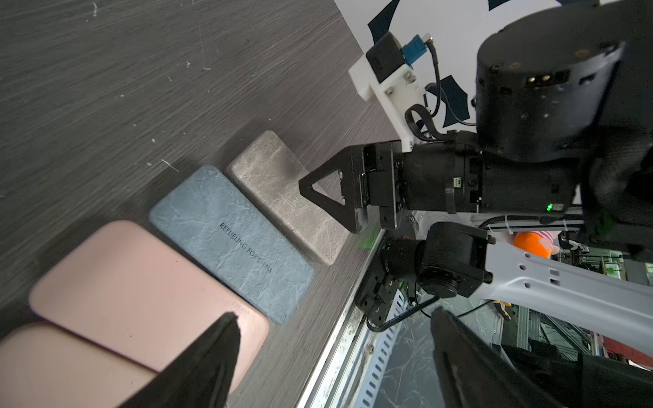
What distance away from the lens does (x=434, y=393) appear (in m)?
0.430

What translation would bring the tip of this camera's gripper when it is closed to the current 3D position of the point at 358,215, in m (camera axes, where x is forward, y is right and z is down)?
(0.085, 0.021, -0.037)

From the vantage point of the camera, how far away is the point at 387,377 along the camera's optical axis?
1.182ft

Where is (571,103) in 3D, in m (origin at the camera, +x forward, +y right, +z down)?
(0.105, 0.111, -0.040)

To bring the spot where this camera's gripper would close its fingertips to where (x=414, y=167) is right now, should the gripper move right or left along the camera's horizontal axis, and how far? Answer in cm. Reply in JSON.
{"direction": "right", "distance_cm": 6.3}

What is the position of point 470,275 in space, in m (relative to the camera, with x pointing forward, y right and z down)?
(0.261, 0.159, 0.085)

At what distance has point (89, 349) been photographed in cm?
15.1

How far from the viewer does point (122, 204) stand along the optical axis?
19.4 cm

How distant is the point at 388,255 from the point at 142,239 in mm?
313

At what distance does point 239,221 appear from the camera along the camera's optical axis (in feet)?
0.716

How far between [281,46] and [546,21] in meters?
0.301

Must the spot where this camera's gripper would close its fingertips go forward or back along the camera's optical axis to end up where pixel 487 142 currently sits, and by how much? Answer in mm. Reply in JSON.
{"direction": "forward", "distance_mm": 43}

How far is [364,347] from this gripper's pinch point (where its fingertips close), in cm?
29.5

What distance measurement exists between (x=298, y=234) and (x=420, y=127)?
161 millimetres

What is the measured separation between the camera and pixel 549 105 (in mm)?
107

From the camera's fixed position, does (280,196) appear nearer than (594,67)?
No

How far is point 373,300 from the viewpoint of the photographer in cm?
35.3

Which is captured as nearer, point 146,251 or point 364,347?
point 146,251

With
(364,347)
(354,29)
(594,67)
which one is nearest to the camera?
(594,67)

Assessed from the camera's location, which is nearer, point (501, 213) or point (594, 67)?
point (594, 67)

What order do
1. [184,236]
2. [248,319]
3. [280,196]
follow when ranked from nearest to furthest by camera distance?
[184,236] → [248,319] → [280,196]

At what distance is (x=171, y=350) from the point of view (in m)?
0.177

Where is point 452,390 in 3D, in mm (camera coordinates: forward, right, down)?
(81, 43, 65)

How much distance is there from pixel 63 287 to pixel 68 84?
0.149 metres

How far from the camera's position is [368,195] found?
7.07 inches

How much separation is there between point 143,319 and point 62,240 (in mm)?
82

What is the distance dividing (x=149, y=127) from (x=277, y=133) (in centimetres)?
13.3
